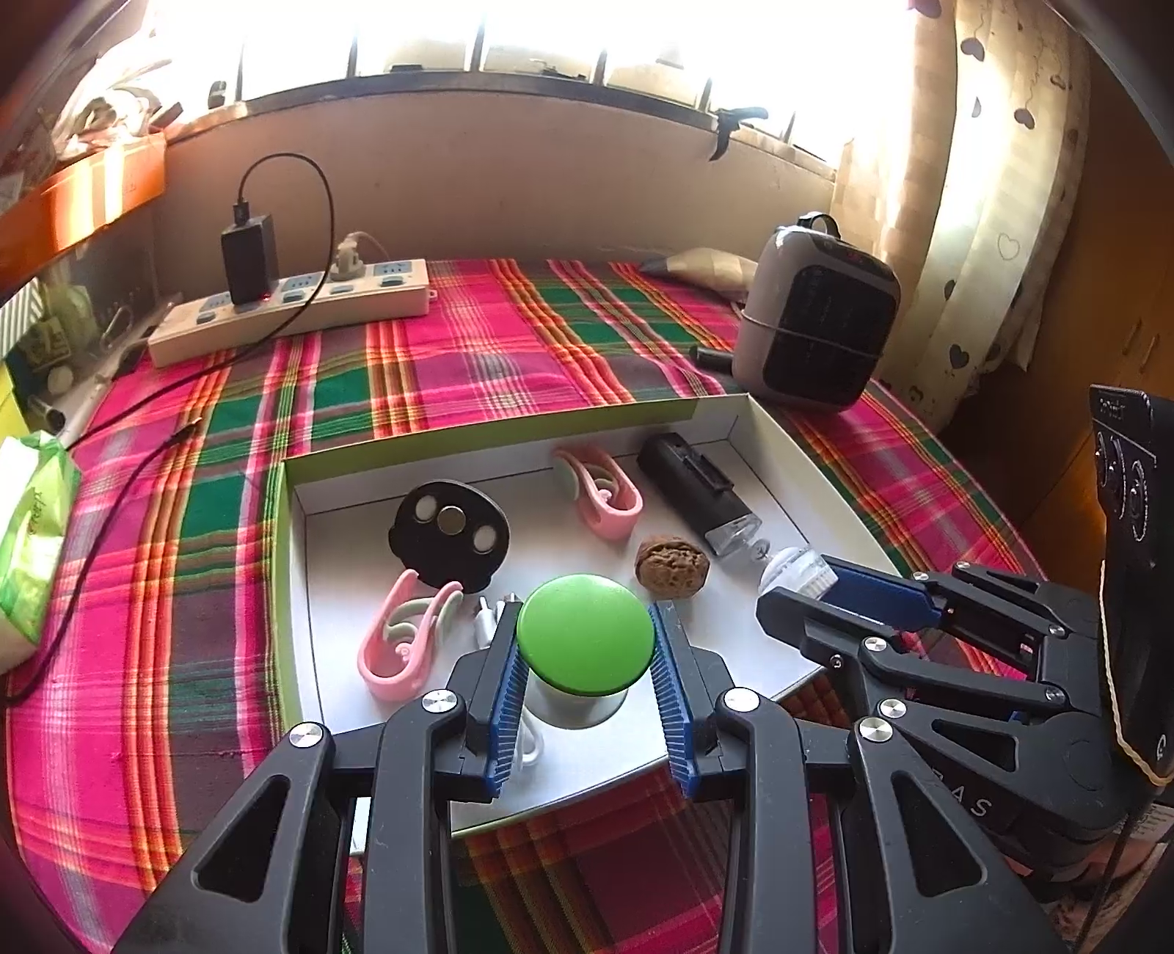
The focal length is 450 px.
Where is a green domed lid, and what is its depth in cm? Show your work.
Position in the image: (585, 634)
Opposite edges: (516, 625), (652, 644)
Apparent span = √((652 - 516)² + (644 - 625)²) = 137 px
True span ≈ 3.2 cm
Distance from the camera = focal length · true span / apparent span = 450 · 3.2 / 137 = 10.5 cm
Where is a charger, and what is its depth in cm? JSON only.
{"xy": [246, 246], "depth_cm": 23.0}
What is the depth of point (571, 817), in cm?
12.1
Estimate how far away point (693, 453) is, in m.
0.221
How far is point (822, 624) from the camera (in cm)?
12.8
